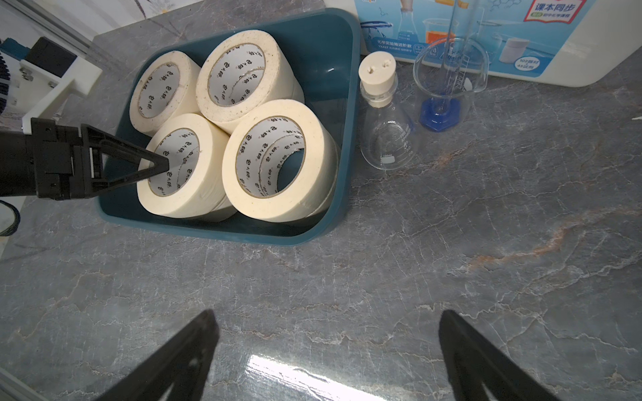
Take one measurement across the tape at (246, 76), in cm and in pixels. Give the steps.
Actual span ≈ 12.1 cm
Edges: (196, 99), (286, 60)
Apparent span = sqrt((286 - 196)^2 + (99 - 60)^2) = 98 px
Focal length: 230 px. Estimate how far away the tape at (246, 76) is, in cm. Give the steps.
Depth = focal length * actual span / apparent span = 230 * 12.1 / 98 = 28.4 cm
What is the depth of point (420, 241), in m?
0.231
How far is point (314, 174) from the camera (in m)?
0.202
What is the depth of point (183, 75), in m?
0.299
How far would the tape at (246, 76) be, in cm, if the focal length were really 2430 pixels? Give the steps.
Depth = focal length * actual span / apparent span = 2430 * 12.1 / 98 = 300.0 cm
